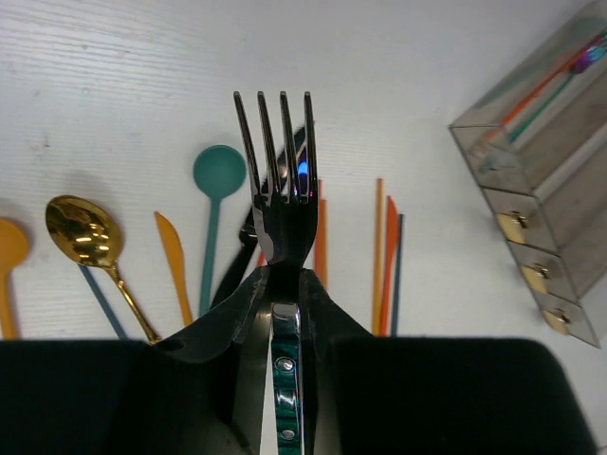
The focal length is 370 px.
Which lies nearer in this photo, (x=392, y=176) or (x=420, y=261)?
(x=392, y=176)

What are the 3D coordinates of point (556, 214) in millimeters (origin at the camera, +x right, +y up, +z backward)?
(310, 23, -443)

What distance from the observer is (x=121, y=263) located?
29.4cm

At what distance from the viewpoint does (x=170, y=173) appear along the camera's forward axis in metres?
0.29

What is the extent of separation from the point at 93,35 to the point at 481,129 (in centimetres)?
31.7

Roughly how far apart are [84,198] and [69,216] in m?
0.03

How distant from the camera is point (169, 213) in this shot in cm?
29.8

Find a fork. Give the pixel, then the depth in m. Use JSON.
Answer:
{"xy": [287, 226], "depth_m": 0.134}

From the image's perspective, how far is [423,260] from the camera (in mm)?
394

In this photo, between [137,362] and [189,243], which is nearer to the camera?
[137,362]

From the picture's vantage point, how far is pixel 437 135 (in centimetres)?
36.3

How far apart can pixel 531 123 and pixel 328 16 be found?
0.823 feet

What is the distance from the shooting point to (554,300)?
429 millimetres

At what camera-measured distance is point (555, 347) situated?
1.655ft

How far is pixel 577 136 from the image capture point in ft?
1.39

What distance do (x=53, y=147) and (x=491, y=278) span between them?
452 mm

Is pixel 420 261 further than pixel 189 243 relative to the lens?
Yes

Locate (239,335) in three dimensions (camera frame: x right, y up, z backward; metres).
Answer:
(-0.013, -0.022, -0.081)
